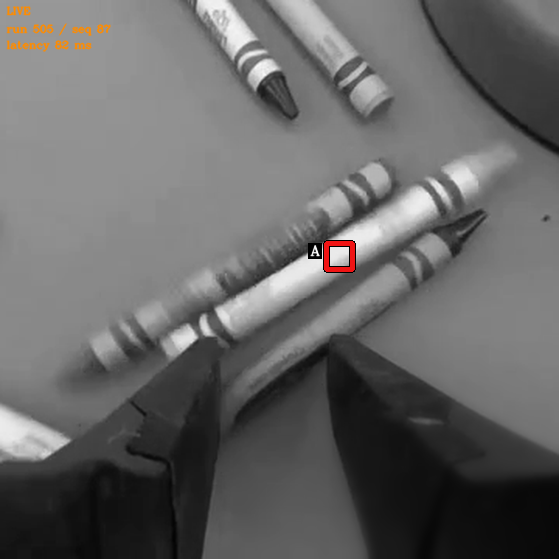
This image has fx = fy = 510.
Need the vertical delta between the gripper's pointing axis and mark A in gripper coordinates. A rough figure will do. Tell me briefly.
Should be 20 millimetres up.
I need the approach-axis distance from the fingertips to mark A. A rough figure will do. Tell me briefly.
Close to 11 millimetres.
